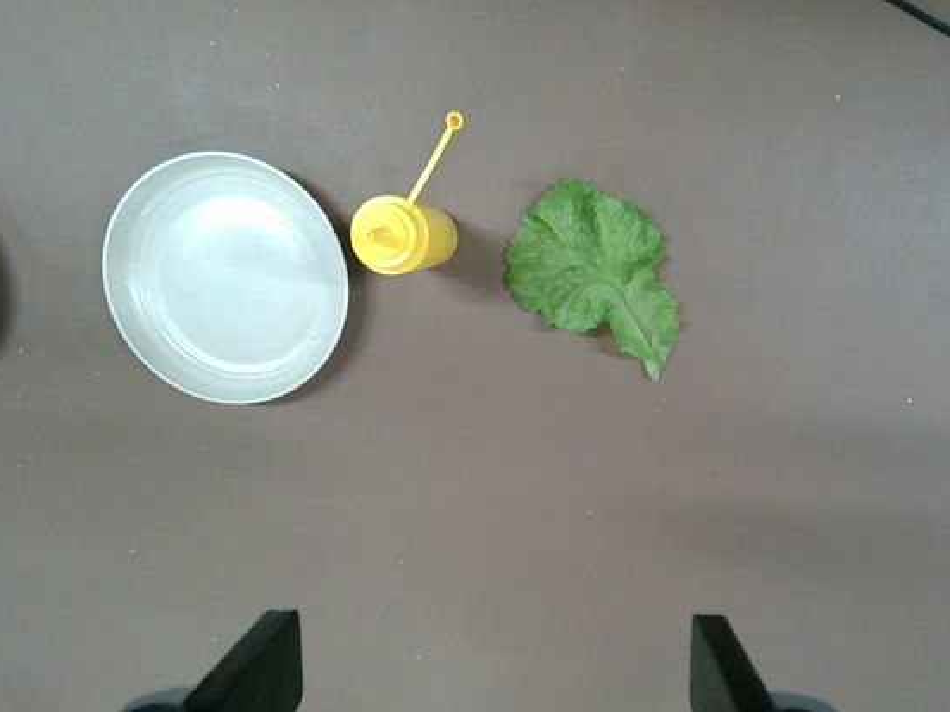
To get the yellow squeeze bottle over to the green lettuce leaf, would it have to go right or left in the image? -> Right.
Would a 0.2 metres forward shift leave the gripper's fingertips short of the yellow squeeze bottle? -> Yes.
For the gripper to reach the green lettuce leaf, is the correct image-space direction down or up? -> Up.
